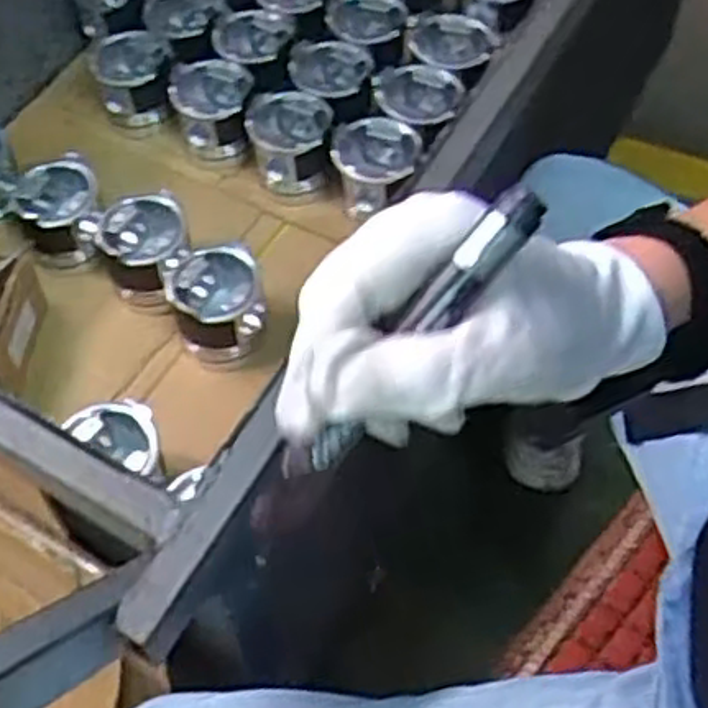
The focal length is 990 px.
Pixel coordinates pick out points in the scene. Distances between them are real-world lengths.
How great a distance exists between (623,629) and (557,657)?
46mm

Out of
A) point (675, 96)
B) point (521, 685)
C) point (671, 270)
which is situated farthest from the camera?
point (675, 96)

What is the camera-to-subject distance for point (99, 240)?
1.05 metres

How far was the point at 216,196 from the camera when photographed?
119.9 cm

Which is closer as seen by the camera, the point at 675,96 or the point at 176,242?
the point at 176,242

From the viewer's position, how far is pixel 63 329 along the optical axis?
3.616 feet

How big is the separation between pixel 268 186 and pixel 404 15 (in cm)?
28.6

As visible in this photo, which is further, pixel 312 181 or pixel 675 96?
pixel 675 96

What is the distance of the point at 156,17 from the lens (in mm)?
1218

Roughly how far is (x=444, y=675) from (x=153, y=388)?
16.21 inches

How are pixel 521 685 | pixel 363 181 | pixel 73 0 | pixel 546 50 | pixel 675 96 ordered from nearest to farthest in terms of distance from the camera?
pixel 521 685, pixel 546 50, pixel 363 181, pixel 73 0, pixel 675 96

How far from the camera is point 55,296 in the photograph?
110.3 cm

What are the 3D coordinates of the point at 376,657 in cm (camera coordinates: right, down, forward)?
(2.0, 29.3, 100.7)

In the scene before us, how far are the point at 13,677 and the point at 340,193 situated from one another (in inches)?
33.49

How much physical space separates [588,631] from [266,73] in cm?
76.0

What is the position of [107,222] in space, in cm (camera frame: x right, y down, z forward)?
(-26.9, -14.3, 105.9)

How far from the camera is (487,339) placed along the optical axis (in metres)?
0.31

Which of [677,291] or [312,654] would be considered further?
[312,654]

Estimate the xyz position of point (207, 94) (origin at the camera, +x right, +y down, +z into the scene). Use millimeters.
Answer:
(-174, -310, 1156)

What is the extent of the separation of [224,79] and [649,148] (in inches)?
23.89

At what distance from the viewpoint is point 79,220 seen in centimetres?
107.4

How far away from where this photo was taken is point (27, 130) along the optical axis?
3.893 ft

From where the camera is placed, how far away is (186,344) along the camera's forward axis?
1078 millimetres
